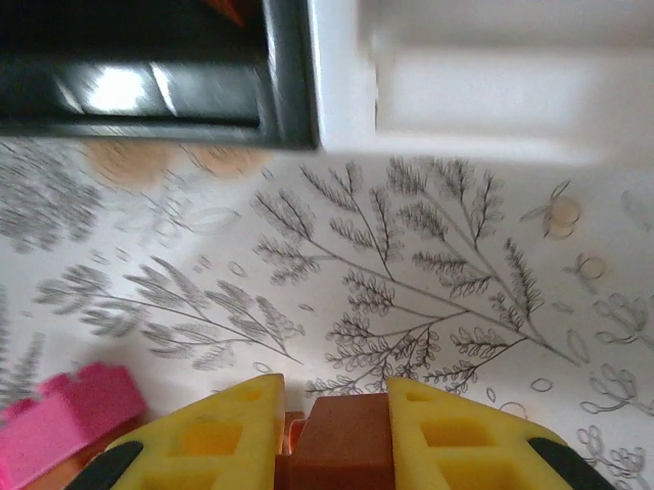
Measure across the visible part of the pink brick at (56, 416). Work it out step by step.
Real size ≈ 2.4 cm
Endpoints: (40, 386), (76, 452)
Size in the image = √((76 - 40)² + (452 - 386)²) = 75 px
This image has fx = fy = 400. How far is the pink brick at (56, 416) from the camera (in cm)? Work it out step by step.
Distance from the camera = focal length × real size / size in the image = 400 × 2.4 / 75 = 12.8 cm
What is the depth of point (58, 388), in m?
0.125
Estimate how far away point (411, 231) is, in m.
0.138
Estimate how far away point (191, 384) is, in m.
0.149
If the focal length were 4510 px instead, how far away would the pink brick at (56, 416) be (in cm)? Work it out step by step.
Distance from the camera = focal length × real size / size in the image = 4510 × 2.4 / 75 = 144.3 cm
